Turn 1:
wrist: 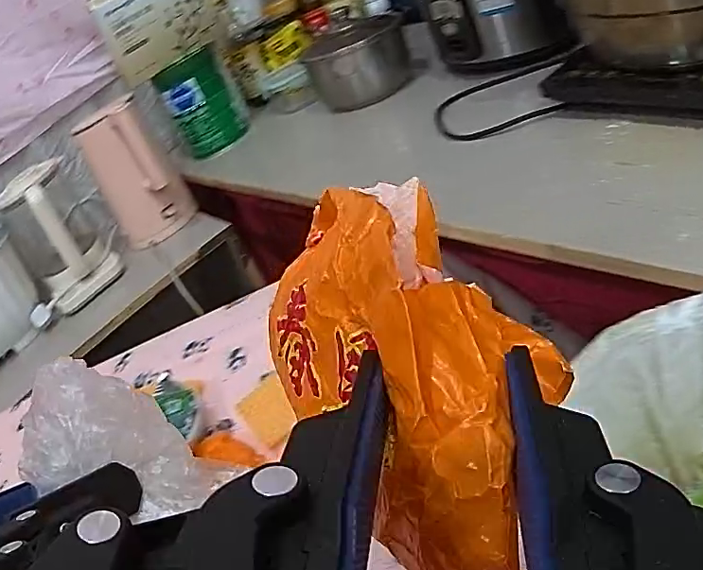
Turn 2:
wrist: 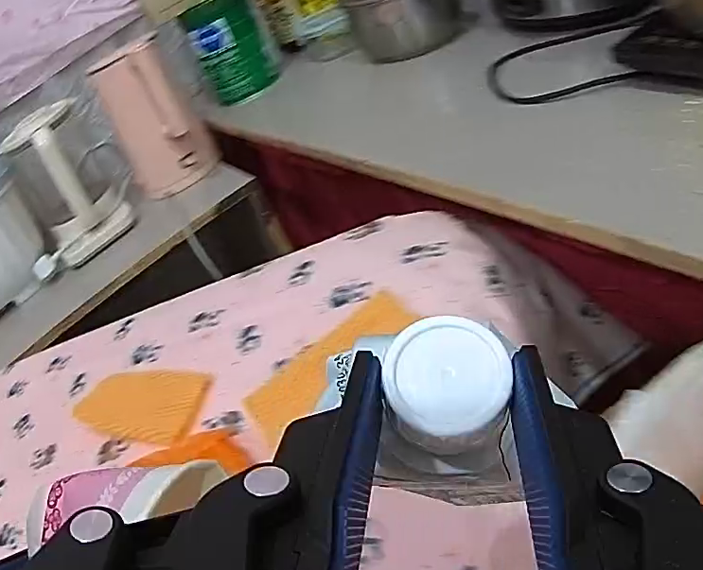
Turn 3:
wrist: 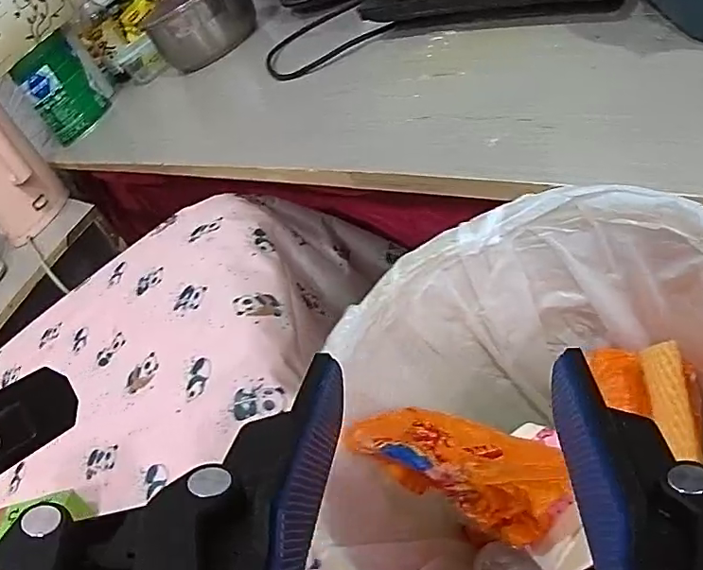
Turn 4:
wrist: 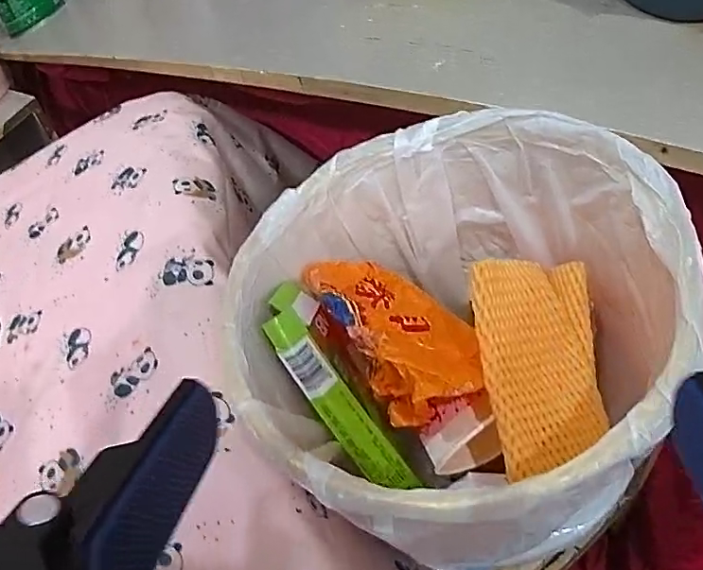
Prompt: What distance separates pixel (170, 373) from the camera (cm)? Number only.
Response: 31.6

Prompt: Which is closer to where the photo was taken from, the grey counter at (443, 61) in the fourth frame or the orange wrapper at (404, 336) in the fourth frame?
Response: orange wrapper

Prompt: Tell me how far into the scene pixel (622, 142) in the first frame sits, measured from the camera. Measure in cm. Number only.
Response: 52.8

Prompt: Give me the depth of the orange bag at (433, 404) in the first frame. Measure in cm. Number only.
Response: 11.0

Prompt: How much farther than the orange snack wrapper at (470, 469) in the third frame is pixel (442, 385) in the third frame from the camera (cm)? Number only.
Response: 12.0

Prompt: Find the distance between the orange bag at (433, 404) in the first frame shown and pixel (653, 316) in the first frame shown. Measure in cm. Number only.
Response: 31.4

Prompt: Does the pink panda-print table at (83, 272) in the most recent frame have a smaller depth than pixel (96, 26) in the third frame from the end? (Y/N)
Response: Y

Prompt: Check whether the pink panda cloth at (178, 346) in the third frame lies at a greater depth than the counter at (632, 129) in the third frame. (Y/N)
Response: Y

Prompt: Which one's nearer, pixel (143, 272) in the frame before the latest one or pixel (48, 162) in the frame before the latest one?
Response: pixel (143, 272) in the frame before the latest one

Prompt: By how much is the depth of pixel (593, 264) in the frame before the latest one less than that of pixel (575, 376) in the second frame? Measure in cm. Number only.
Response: 28.9

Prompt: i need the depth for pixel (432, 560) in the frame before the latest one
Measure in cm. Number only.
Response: 30.8

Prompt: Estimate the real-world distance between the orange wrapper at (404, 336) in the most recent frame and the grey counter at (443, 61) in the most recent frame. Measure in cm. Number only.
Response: 21.2

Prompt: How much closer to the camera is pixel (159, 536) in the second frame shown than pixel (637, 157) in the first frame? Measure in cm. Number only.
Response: 41.7

